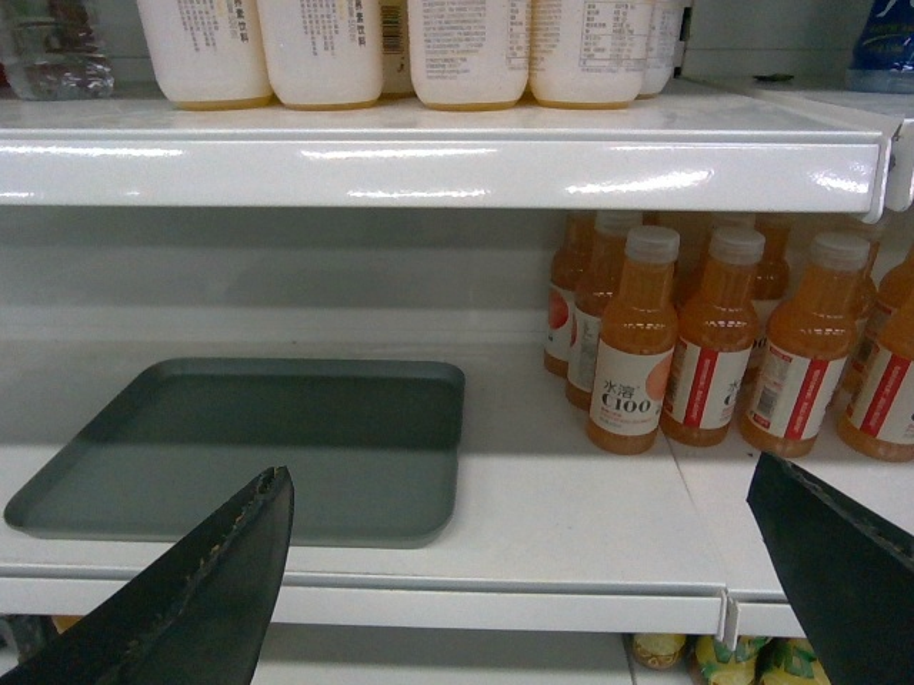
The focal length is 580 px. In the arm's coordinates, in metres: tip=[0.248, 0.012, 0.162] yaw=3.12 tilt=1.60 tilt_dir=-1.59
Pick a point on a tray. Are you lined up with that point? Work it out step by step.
Tray: pixel (317, 457)
Where the gripper would land if it went straight down: below the picture
Offset right in the picture ≈ -0.142 m
Offset up in the picture ≈ 0.315 m
Picture right, in the arm's axes = (cos(yaw), sin(yaw)) = (cos(3.12), sin(3.12)) = (-1.000, 0.022)
Picture up, in the arm's axes = (-sin(yaw), cos(yaw)) = (-0.022, -1.000)
Move = offset right × picture right + offset up × picture up = -0.142 × (-1.000, 0.022) + 0.315 × (-0.022, -1.000) = (0.135, -0.318) m
Target = tip + move = (0.248, 0.012) + (0.135, -0.318) = (0.383, -0.306) m
Length of the move = √(0.135² + (-0.318)²) = 0.345 m
Lined up (within 0.02 m)? 0.345 ≥ 0.02, so no
